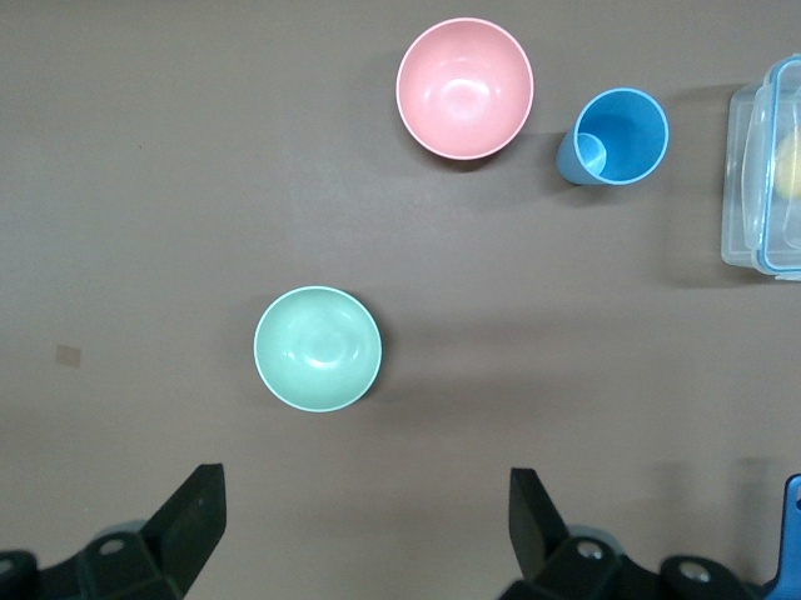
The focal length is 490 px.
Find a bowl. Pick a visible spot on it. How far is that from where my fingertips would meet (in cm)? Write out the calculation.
Where the fingertips would meet: pixel (371, 478), depth ≈ 16.4 cm
Bowl: pixel (466, 78), depth ≈ 51.0 cm
Forward = object depth - fingertip depth = 51.0 - 16.4 = 34.6 cm
Right of the fingertips ≈ 7.7 cm
Down from the fingertips ≈ -29.7 cm
Distance = sqrt(forward^2 + right^2 + down^2) = sqrt(34.6^2 + 7.7^2 + (-29.7)^2) = 46.2 cm
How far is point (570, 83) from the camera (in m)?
0.52
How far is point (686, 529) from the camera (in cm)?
57.4
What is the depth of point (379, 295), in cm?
55.5
